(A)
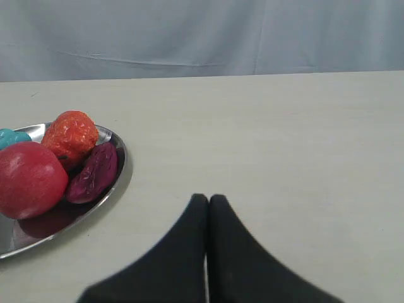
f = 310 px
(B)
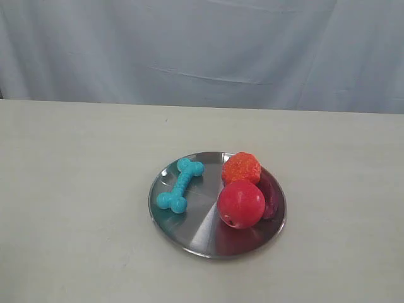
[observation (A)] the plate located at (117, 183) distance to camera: 37.7 cm
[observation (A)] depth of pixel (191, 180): 40.4 cm
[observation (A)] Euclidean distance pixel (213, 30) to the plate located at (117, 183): 67.4 cm
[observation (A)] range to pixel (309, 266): 29.9 cm
